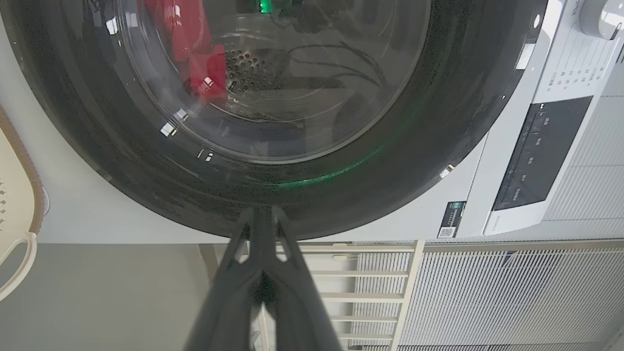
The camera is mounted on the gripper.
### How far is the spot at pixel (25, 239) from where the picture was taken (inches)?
15.7 in.

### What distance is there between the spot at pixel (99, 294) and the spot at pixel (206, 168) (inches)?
25.2 in.

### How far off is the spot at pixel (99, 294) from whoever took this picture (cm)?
78.7 cm.

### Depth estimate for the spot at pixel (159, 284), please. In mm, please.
1140 mm.

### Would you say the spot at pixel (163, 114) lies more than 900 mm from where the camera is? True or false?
False.

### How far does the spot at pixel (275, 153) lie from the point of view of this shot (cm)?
43.4 cm.

